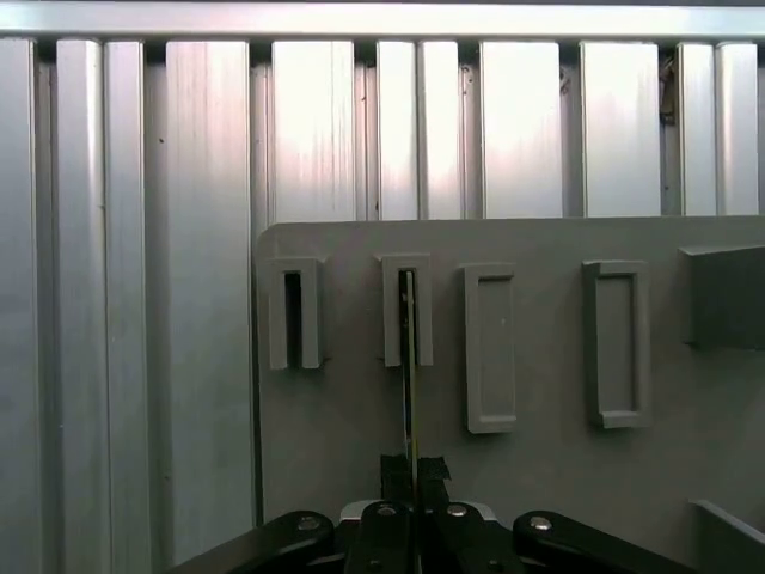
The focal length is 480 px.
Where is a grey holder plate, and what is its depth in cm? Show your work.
Location: (569, 401)
Opposite edges: (510, 220), (510, 521)
Apparent span = 521 - 220 = 301 px
Real span ≈ 11.0 cm
Distance = focal length × real span / apparent span = 480 × 11.0 / 301 = 17.5 cm
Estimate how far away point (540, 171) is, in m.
0.18
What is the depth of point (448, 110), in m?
0.18
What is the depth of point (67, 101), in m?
0.18
